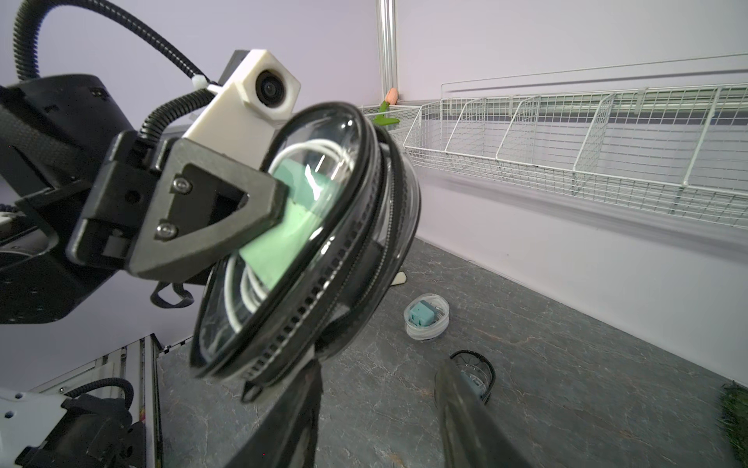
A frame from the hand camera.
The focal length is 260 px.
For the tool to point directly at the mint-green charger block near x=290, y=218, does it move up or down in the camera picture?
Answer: up
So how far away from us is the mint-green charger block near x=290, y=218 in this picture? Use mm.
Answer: about 93 mm
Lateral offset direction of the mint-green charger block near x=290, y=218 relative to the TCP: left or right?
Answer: left
